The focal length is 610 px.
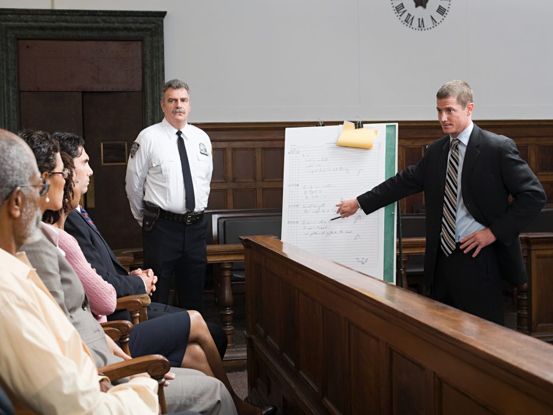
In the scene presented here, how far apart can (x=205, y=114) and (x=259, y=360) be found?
14.3 feet

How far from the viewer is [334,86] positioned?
7.32m

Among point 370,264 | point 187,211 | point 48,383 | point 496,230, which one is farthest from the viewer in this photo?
point 187,211

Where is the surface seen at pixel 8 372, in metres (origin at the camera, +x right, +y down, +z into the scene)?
(-0.52, 0.32, 1.18)

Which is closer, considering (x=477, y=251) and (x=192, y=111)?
(x=477, y=251)

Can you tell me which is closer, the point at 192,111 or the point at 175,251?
the point at 175,251

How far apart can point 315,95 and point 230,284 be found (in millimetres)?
3658

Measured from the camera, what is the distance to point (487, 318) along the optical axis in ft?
9.57

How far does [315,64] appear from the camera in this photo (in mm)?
7277

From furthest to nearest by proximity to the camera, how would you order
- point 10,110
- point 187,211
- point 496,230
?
point 10,110 > point 187,211 > point 496,230

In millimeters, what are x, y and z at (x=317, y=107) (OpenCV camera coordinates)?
(488, -1201, 7312)

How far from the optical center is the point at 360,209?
3498mm

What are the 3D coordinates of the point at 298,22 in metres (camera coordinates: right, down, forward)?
(0.26, -2.20, 7.25)

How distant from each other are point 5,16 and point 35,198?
632 cm

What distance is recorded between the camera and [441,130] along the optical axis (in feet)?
24.4

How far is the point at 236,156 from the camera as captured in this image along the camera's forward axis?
289 inches

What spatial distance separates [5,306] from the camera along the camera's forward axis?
118 centimetres

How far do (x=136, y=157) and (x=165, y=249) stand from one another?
0.70 meters

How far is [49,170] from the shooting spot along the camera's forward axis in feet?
7.10

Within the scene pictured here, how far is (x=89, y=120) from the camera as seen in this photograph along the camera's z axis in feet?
23.2

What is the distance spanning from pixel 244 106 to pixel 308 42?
1.08 metres

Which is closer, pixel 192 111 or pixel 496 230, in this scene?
pixel 496 230

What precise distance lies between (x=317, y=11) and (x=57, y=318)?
655 centimetres
